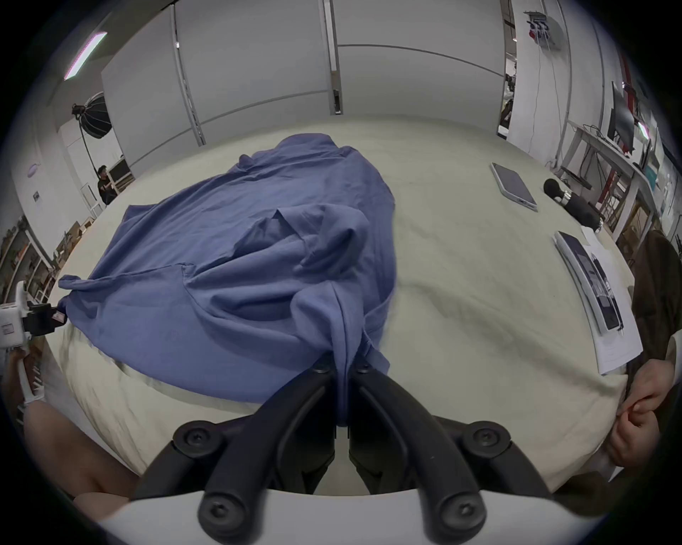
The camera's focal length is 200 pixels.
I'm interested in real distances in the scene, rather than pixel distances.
Can you estimate how far the point at (437, 261) is from the point at (444, 209)? Answer in a sentence. As the crow flies, the point at (444, 209) to the point at (437, 261) is 90mm.
The point at (444, 209) closer than the point at (388, 236)? (Y/N) N.
What distance is the point at (193, 172) from the camera at? Answer in a sentence. The depth of the point at (193, 172) is 413mm.
how far apart the point at (388, 236) and the point at (256, 202)
Answer in a sentence. The straight-line distance between the point at (388, 236) and the point at (256, 202) is 168mm.
What's the depth to the point at (415, 233)? Answer in a sentence. Seen from the camera, the point at (415, 233) lies at a depth of 195mm.
Give me the depth of the point at (256, 202). Answer in a sentence. From the viewpoint of this photo, the point at (256, 202) is 233mm away.
